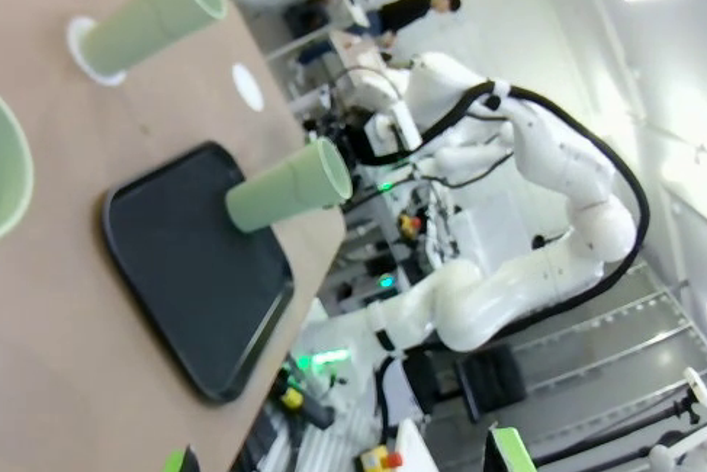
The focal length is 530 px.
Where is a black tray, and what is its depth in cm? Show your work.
Pixel: (209, 283)
Endpoints: (154, 170), (255, 365)
Apparent span = sqrt((255 - 154)^2 + (365 - 170)^2) = 220 px
Actual span ≈ 26.2 cm
Depth = focal length * actual span / apparent span = 530 * 26.2 / 220 = 63.1 cm
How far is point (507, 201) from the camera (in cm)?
266.4
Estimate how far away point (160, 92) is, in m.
0.679
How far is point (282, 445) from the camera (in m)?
0.918
